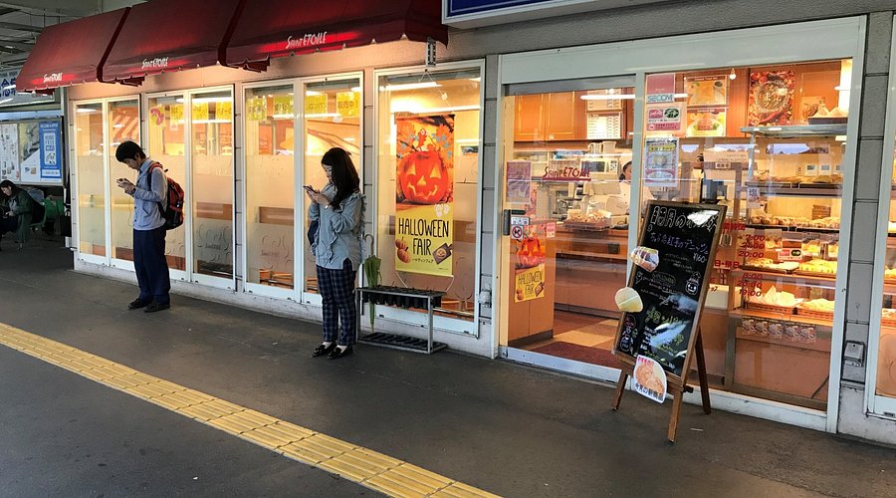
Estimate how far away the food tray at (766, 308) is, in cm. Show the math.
Edges: (744, 306), (794, 311)
Real size: about 37.2 cm
Size in pixels = sqrt((794 - 744)^2 + (311 - 306)^2) = 50 px
Focal length: about 690 px
Depth = focal length * real size / size in pixels = 690 * 37.2 / 50 = 513.4 cm
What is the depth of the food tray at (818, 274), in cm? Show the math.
Edges: (795, 273), (836, 275)
Real size: about 29.1 cm
Size in pixels = sqrt((836 - 795)^2 + (275 - 273)^2) = 41 px
Depth = focal length * real size / size in pixels = 690 * 29.1 / 41 = 489.7 cm
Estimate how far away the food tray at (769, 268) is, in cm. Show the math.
Edges: (740, 267), (796, 268)
Real size: about 42.8 cm
Size in pixels = sqrt((796 - 740)^2 + (268 - 267)^2) = 56 px
Depth = focal length * real size / size in pixels = 690 * 42.8 / 56 = 527.4 cm
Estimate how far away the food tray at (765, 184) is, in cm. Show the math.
Edges: (744, 183), (793, 185)
Real size: about 36.5 cm
Size in pixels = sqrt((793 - 744)^2 + (185 - 183)^2) = 49 px
Depth = focal length * real size / size in pixels = 690 * 36.5 / 49 = 514.0 cm
